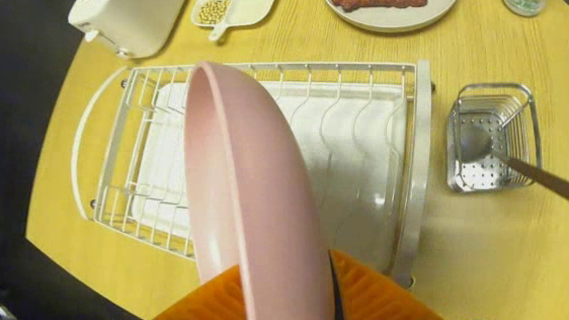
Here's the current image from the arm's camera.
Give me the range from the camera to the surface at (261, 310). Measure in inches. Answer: Close to 3.0 in.
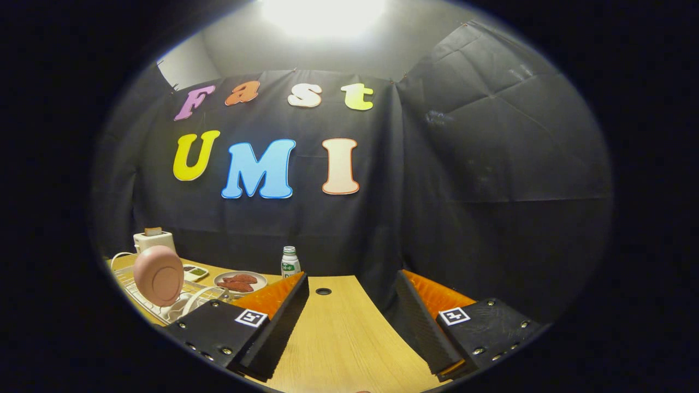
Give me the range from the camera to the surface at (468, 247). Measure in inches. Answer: Close to 18.9 in.
